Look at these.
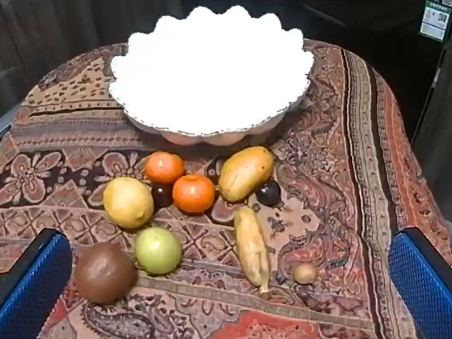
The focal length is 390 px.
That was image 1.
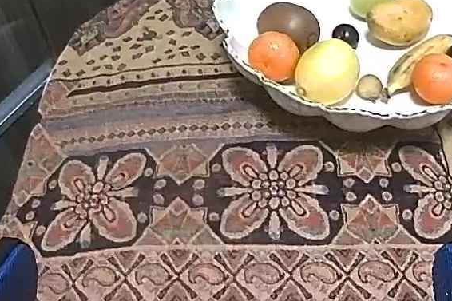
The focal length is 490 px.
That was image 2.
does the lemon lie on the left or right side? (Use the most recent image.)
Right
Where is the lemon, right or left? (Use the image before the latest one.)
Left
